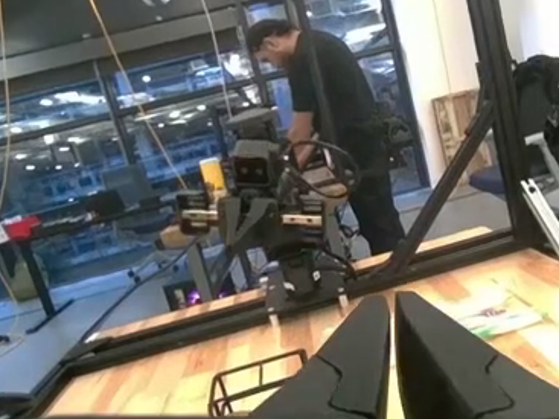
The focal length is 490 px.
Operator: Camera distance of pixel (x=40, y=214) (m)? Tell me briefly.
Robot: The camera sees pixel (x=40, y=214) at a depth of 4.35 meters.
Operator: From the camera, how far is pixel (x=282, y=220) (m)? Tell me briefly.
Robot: From the viewpoint of this photo, pixel (x=282, y=220) is 0.61 meters away.
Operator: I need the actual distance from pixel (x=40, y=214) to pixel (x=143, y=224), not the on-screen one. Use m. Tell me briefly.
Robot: Between pixel (x=40, y=214) and pixel (x=143, y=224), the distance is 0.81 meters.
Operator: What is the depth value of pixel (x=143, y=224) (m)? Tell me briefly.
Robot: Measured from the camera, pixel (x=143, y=224) is 4.41 meters away.
